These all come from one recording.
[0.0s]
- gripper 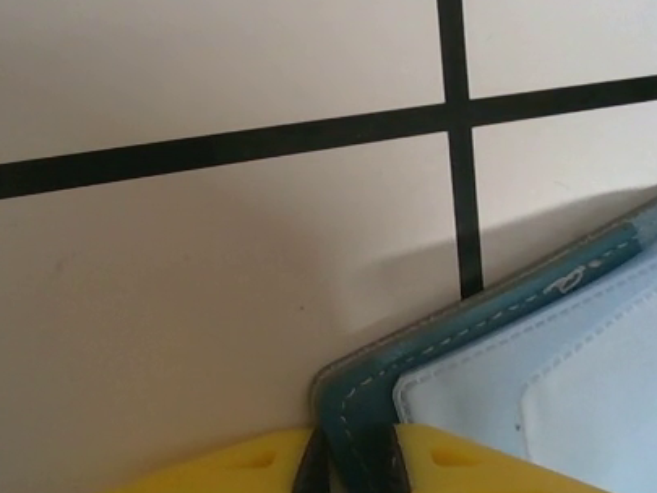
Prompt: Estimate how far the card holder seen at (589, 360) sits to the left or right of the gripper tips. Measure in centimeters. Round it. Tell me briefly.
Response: Probably 4 centimetres to the right.

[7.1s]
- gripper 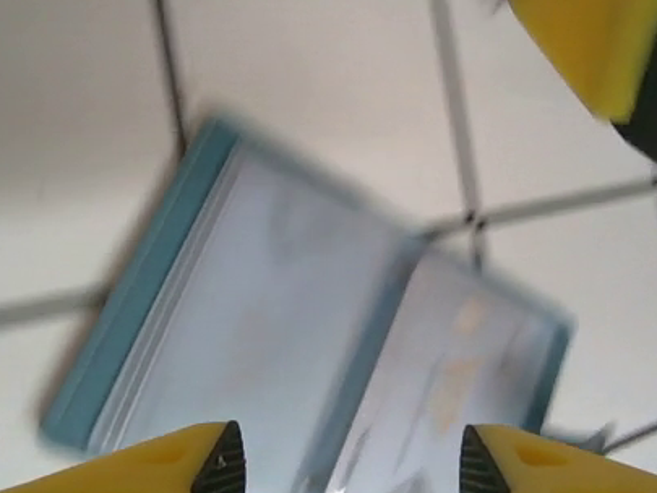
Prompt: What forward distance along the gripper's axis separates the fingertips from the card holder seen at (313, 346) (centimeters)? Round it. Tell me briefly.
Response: About 10 centimetres.

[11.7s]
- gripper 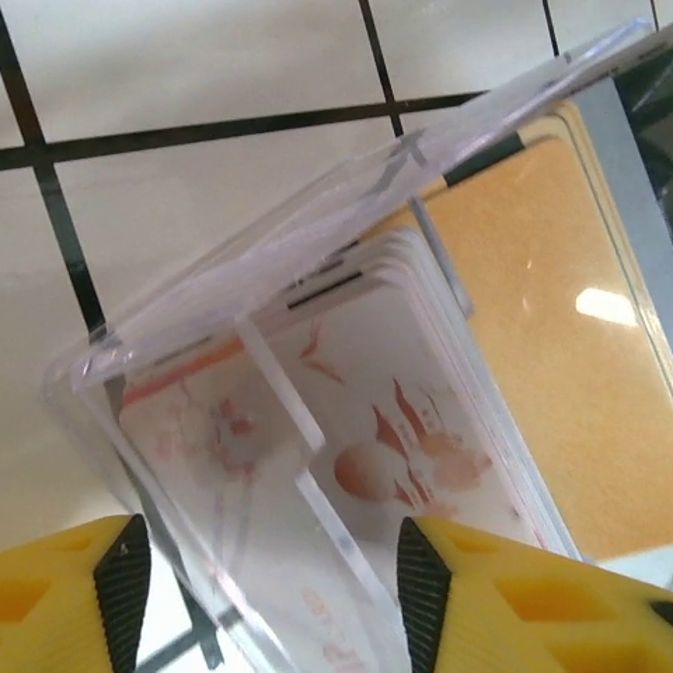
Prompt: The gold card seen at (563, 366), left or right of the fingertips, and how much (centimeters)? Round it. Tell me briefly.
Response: Roughly 5 centimetres to the right.

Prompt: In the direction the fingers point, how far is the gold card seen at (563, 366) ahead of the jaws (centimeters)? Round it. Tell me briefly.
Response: Around 2 centimetres to go.

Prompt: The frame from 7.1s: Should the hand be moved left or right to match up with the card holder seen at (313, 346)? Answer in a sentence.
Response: I'd say left.

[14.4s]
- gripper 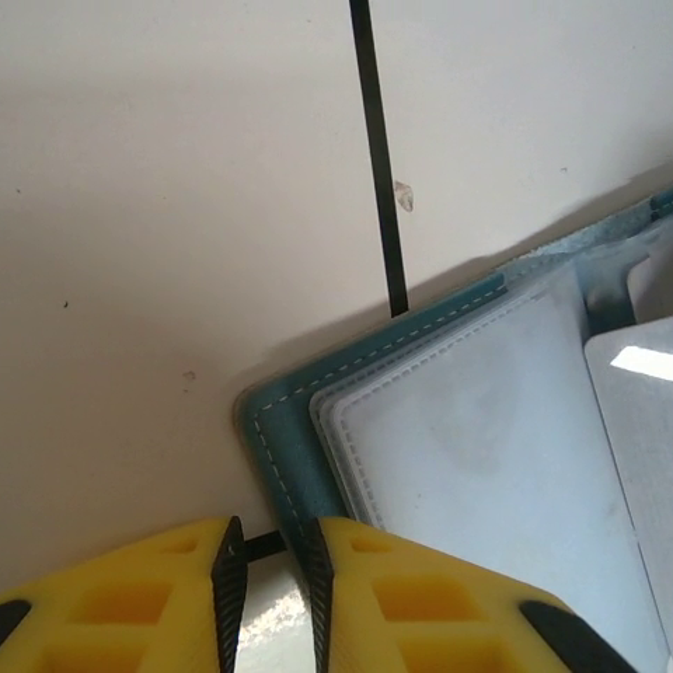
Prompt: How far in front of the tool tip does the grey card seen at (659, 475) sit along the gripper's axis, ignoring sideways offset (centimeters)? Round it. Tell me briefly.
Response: Approx. 2 centimetres.

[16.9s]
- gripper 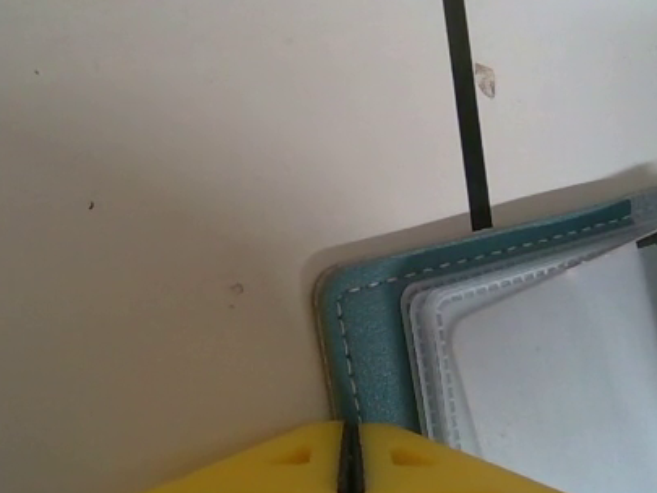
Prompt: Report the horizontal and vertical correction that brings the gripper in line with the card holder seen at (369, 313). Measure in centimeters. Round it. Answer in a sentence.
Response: Jog 0 centimetres to the right and 2 centimetres up.

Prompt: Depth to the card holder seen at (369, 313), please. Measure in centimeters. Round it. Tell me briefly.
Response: Maybe 9 centimetres.

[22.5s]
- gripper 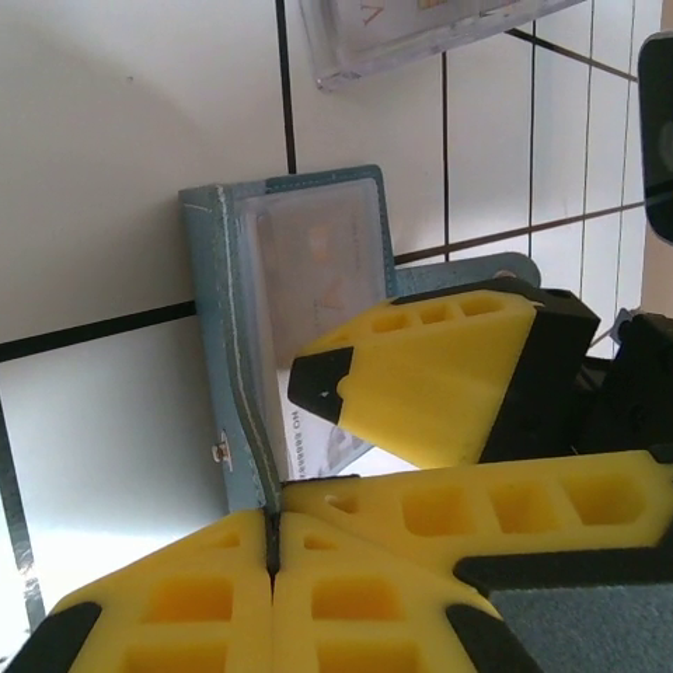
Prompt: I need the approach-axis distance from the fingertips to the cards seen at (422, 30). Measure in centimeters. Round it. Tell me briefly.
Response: Close to 12 centimetres.

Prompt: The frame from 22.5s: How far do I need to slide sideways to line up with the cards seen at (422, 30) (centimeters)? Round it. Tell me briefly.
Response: Probably 5 centimetres to the right.

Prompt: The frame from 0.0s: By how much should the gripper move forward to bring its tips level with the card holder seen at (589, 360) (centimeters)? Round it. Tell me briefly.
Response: 1 centimetre from the fingertips.

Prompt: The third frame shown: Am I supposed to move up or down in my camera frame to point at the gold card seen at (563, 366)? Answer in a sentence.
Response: Go up.

